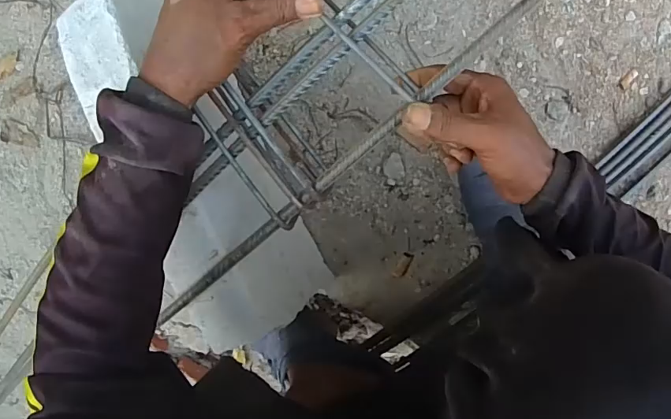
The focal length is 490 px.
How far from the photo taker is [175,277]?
422mm

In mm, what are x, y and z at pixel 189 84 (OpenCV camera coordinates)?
(-92, -74, 284)

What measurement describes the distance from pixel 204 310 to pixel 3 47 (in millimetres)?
521

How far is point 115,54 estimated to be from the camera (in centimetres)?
36.1

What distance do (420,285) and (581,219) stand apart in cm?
30.2

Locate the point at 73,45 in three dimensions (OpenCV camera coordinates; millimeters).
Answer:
(-236, -133, 366)

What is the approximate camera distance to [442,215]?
573 millimetres

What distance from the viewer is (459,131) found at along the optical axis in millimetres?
317

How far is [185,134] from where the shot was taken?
11.34 inches

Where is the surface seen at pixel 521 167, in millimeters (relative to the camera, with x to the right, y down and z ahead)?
(129, -27, 319)

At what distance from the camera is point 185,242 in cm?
40.6

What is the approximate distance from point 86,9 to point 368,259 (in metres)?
0.43

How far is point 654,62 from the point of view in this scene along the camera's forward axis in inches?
18.59

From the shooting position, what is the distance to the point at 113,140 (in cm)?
27.0

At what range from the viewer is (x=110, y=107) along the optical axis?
269mm
